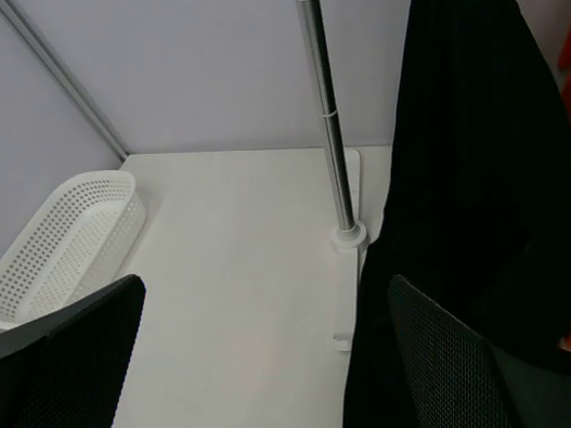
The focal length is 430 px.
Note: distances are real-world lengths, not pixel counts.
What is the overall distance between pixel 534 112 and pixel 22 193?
0.901 m

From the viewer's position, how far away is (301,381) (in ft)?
1.769

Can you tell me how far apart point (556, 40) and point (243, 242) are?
536 millimetres

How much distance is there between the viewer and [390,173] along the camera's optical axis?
0.726 metres

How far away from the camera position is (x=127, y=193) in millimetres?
855

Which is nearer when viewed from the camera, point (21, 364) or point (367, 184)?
point (21, 364)

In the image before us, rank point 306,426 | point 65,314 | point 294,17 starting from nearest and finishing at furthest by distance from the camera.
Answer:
point 65,314 < point 306,426 < point 294,17

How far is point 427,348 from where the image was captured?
4.53 inches

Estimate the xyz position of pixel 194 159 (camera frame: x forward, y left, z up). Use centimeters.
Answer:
(93.4, 20.1, 11.9)

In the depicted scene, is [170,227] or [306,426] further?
[170,227]

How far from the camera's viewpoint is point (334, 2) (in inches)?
24.45

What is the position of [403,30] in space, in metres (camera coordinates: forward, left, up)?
(0.625, -0.170, 0.264)

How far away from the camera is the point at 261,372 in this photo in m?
0.564

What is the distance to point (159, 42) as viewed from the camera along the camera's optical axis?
76.7cm

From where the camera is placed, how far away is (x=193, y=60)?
77.6 cm

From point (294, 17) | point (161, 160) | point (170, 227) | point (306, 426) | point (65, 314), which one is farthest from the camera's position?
point (161, 160)

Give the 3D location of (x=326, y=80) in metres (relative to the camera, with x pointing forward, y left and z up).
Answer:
(0.439, -0.042, 0.136)

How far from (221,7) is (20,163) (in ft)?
1.689

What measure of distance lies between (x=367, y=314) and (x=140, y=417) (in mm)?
349

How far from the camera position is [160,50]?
0.780 m

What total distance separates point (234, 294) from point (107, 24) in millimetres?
541

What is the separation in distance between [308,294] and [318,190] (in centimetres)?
20.9
